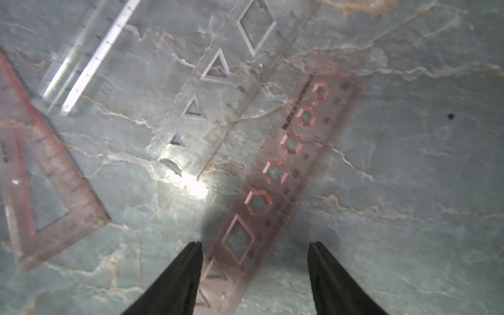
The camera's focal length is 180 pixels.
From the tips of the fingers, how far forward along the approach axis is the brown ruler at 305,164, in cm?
2.0 cm in the pointing direction.

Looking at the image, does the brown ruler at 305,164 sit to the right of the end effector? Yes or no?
yes

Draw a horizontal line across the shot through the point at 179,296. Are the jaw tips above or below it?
The jaw tips appear above the point at 179,296 in the shot.

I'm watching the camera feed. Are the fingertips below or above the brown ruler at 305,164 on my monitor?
In the picture, the fingertips are below the brown ruler at 305,164.

